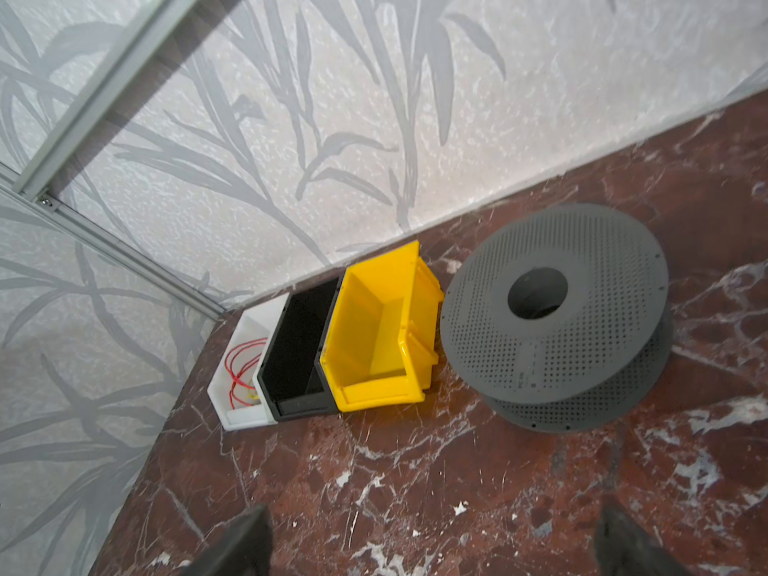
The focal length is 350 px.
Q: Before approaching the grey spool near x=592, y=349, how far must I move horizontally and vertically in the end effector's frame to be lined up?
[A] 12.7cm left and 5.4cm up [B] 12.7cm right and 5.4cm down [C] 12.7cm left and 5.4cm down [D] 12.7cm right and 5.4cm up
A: B
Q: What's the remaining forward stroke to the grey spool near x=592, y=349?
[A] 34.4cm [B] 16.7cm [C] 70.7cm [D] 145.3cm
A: B
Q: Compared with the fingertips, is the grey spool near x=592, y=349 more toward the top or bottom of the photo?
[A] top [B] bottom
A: A
